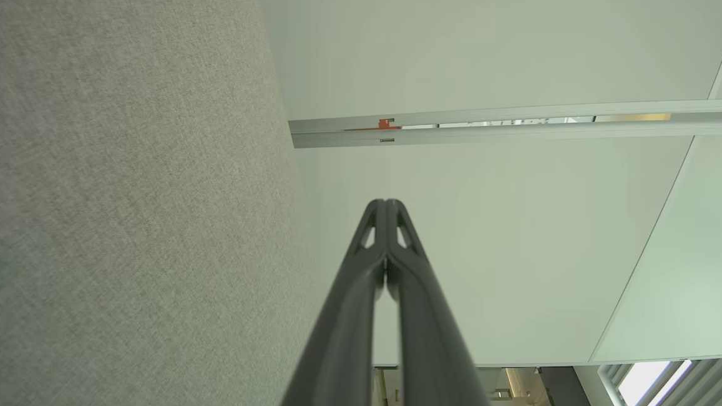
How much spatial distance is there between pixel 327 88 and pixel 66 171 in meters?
0.602

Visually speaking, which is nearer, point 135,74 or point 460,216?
point 135,74

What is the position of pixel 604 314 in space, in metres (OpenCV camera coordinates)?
(0.831, 0.380, 0.979)

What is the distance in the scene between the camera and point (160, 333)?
0.624ft

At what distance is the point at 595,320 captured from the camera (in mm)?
1005

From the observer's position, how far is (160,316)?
190 millimetres

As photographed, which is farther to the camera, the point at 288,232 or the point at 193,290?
the point at 288,232

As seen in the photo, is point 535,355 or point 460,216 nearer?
point 460,216

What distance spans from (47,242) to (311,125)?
0.644m

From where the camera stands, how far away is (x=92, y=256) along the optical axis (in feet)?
0.494

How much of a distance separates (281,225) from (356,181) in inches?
17.82

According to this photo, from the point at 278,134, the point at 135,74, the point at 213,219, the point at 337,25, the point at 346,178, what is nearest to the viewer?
the point at 135,74

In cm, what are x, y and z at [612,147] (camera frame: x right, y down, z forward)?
(59.4, -13.1, 66.8)

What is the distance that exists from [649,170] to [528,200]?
0.291 meters

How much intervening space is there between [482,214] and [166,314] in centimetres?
77.0

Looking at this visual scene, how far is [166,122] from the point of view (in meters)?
0.195

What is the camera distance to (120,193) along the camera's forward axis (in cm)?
16.5

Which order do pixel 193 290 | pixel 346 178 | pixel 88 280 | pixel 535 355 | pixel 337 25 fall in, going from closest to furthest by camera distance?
pixel 88 280, pixel 193 290, pixel 337 25, pixel 346 178, pixel 535 355

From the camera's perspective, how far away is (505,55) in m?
0.594

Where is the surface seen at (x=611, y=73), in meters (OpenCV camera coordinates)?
(0.515, -0.267, 0.572)

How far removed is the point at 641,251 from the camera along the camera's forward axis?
816mm

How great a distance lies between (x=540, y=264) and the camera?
2.918 feet

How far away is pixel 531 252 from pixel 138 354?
3.082ft
